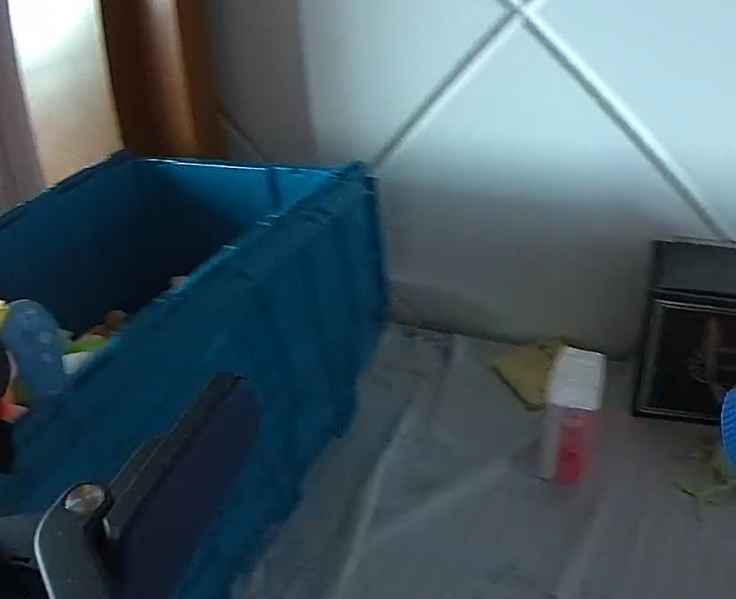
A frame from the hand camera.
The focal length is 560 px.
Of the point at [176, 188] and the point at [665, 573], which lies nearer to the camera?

point at [665, 573]

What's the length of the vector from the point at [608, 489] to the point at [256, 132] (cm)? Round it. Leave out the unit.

67

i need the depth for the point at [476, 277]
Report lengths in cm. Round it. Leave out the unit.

75

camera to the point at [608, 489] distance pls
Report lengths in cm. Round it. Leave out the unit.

52

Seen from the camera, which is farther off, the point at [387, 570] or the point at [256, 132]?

point at [256, 132]

